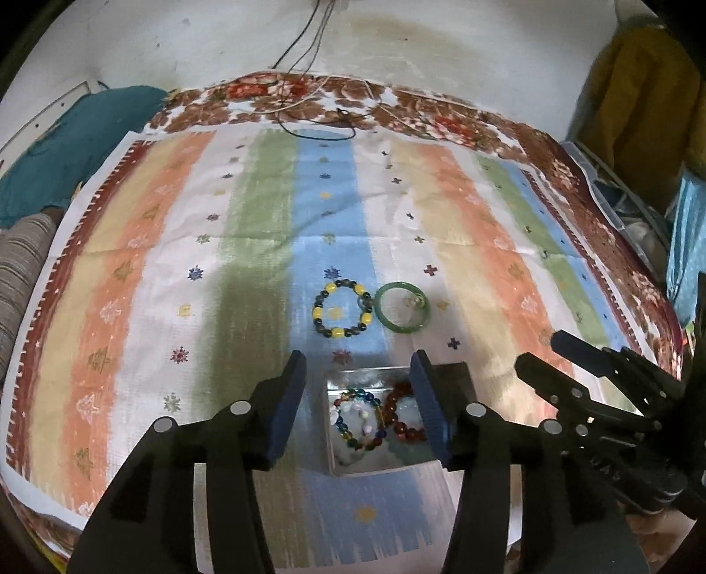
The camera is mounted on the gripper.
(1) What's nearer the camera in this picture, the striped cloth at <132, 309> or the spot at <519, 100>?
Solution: The striped cloth at <132, 309> is nearer the lens.
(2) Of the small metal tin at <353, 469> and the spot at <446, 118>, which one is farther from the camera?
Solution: Farther: the spot at <446, 118>
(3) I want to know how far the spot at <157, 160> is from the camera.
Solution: Roughly 44.6 cm from the viewpoint.
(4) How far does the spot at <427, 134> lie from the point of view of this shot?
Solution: The camera is 70.1 cm from the spot at <427, 134>.
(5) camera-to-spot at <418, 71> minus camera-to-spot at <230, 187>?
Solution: Around 29.4 cm deeper.
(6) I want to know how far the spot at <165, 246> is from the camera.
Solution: About 32.7 cm from the camera.
